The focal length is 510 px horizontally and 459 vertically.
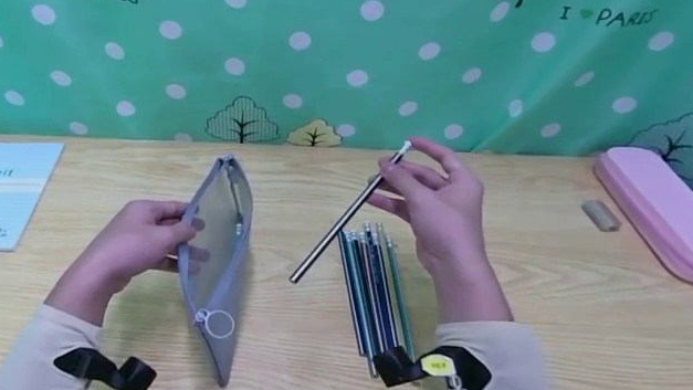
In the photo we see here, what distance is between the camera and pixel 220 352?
1.468 ft

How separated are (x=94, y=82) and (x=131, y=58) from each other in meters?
0.071

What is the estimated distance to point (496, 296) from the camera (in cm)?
41.5

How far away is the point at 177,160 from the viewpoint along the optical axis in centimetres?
70.0

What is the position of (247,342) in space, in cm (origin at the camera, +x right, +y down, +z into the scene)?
(-9.8, 16.1, 51.6)

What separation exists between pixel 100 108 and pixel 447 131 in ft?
1.625

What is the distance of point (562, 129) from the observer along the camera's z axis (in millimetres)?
798

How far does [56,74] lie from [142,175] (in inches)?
7.43

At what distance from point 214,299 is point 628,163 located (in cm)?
59.1

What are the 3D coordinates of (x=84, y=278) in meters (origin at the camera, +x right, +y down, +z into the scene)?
(-0.196, 0.072, 0.365)

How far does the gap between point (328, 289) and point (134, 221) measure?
242 mm

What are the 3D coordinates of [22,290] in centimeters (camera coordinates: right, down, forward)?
(-34.1, 11.6, 50.0)

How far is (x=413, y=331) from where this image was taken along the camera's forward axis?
55.2 cm

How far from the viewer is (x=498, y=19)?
644 millimetres

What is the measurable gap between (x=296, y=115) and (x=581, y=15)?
35.9 centimetres

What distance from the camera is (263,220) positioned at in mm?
636

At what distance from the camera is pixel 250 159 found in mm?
716

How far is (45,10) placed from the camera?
534mm
